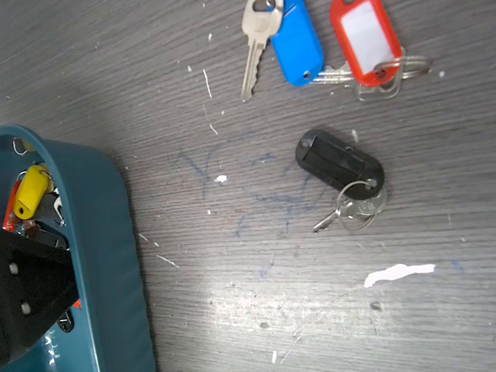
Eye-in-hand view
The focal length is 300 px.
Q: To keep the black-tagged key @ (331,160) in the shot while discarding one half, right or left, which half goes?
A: left
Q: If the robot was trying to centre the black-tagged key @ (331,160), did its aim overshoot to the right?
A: no
